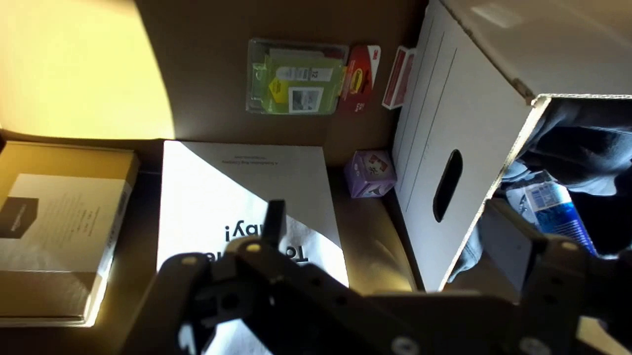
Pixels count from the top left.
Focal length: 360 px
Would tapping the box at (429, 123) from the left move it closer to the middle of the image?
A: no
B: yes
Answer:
A
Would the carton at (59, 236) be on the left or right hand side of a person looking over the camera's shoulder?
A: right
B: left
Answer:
B
